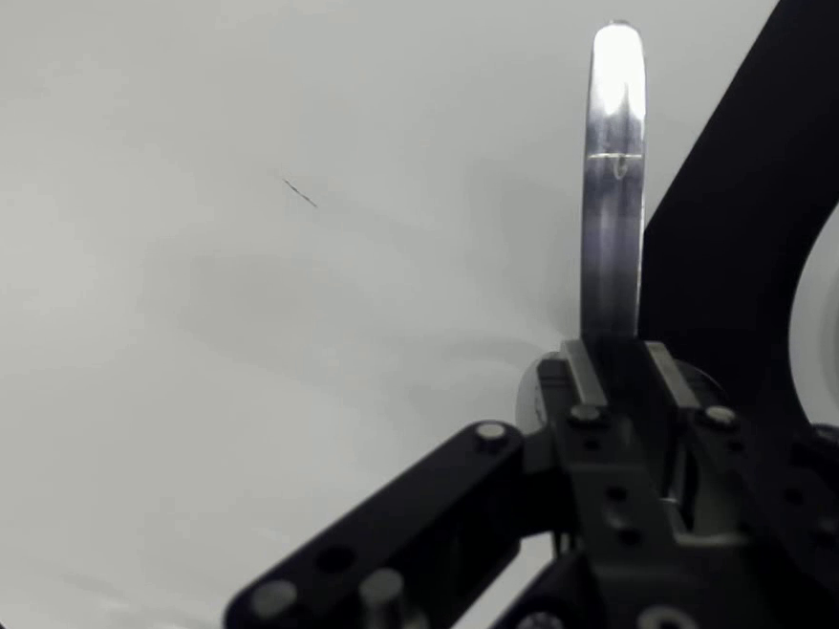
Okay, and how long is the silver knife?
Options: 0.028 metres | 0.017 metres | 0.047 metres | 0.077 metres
0.077 metres
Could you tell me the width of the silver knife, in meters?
0.015 metres.
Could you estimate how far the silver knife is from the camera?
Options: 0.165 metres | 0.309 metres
0.165 metres
